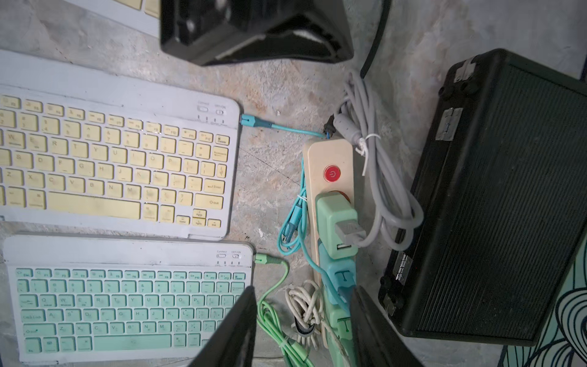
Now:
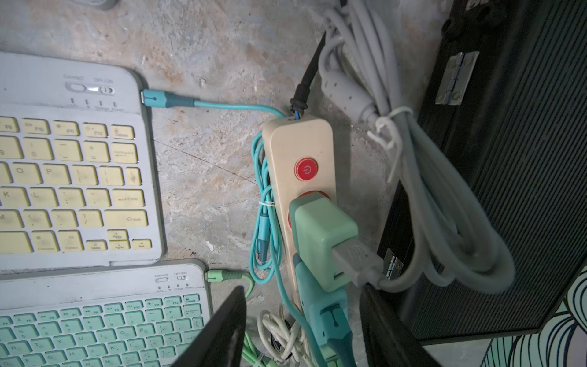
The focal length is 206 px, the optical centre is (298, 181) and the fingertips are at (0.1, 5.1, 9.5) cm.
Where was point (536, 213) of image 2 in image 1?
[514, 226]
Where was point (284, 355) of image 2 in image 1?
[306, 317]
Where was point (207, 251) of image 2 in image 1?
[258, 237]
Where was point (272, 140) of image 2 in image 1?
[309, 151]
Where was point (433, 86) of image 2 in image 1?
[433, 128]
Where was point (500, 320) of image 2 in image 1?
[496, 325]
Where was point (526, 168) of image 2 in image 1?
[503, 188]
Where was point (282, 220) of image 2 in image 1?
[311, 210]
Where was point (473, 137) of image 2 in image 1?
[461, 162]
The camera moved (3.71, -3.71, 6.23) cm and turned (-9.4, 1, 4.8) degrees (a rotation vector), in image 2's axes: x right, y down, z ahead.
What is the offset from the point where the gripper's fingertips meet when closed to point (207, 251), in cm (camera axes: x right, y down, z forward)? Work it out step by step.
Same point in image 1: (258, 237)
Lens distortion: small
Without the rotation = (258, 237) rotated by (9.4, -1, -4.8) degrees = (259, 205)
Disparity in x = 259 - 207 = 52 px
Pixels from centre = 259 - 298 = -39 px
Depth = (focal length · move right - pixels from centre · move ahead) / disparity = (206 · 3.71 - (-39) · 6.23) / 52 = (764.26 - (-242.97)) / 52 = 1007.23 / 52 = 19.4 cm
Right of the camera ≈ -8.6 cm
Down from the camera ≈ 6.2 cm
Offset = (right, down, depth) - fingertips = (-8.6, 6.2, 19.4) - (0.1, 5.1, 9.5) = (-8.7, 1.1, 9.9) cm
Between the fingers? no
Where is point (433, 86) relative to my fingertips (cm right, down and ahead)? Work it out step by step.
Same point in image 1: (433, 128)
Lens distortion: small
Without the rotation = (433, 128) rotated by (9.4, -1, -4.8) degrees = (430, 79)
Disparity in y = 79 - 86 = -7 px, too small to triangulate
Depth ≈ 17.3 cm
Right of the camera ≈ 11.3 cm
Down from the camera ≈ -7.4 cm
Offset = (right, down, depth) - fingertips = (11.3, -7.4, 17.3) - (0.1, 5.1, 9.5) = (11.2, -12.5, 7.8) cm
Between the fingers? no
